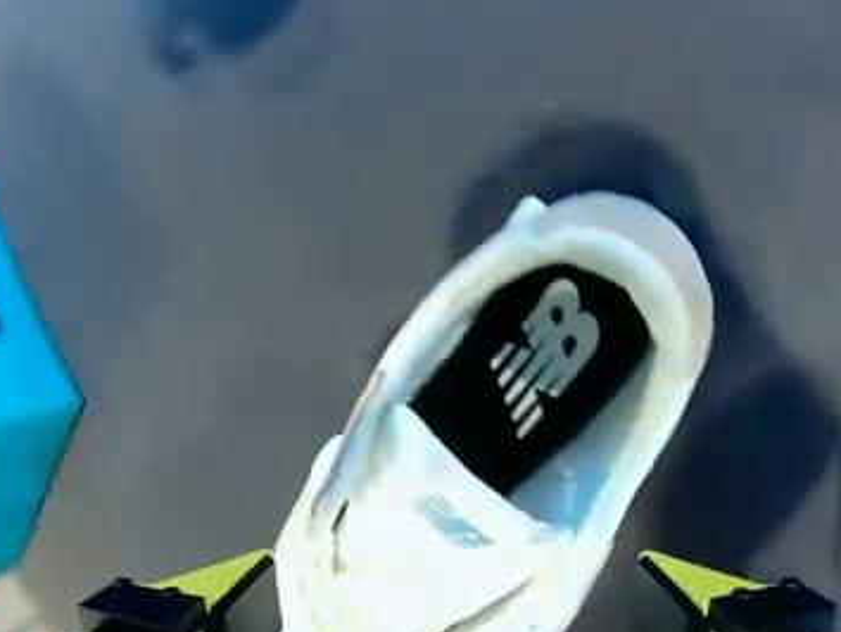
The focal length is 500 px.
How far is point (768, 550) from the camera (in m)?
0.22
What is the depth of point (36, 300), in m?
0.29
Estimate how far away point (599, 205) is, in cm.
12.7
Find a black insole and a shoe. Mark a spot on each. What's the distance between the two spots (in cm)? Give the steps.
Black insole: pixel (561, 336), depth ~ 18.4 cm
Shoe: pixel (445, 542), depth ~ 13.9 cm
Gap in the image plane ~ 7.5 cm
Depth gap = 18.4 - 13.9 = 4.5 cm
Total distance = sqrt(gap in the image plane**2 + depth gap**2) = sqrt(7.5**2 + 4.5**2) = 8.7 cm
